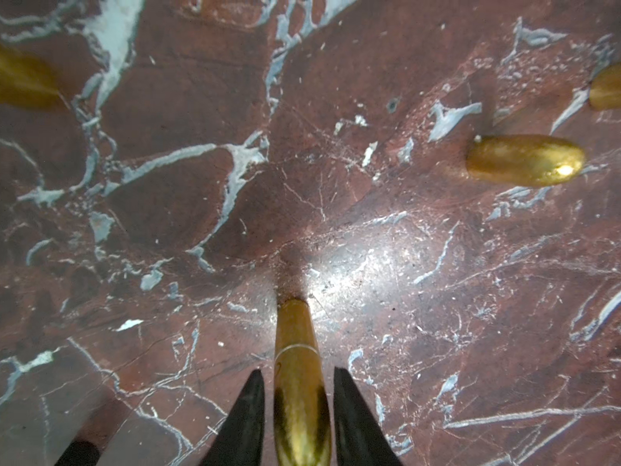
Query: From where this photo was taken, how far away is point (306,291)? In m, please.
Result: Roughly 0.136 m from the viewpoint.
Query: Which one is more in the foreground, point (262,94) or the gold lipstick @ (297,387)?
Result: The gold lipstick @ (297,387) sits closer.
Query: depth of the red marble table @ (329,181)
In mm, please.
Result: Close to 122 mm.
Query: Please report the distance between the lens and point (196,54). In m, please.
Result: Somewhere near 0.102 m.
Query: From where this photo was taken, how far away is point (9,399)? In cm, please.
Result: About 13.5 cm.
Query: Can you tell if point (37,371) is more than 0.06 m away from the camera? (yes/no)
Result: Yes.
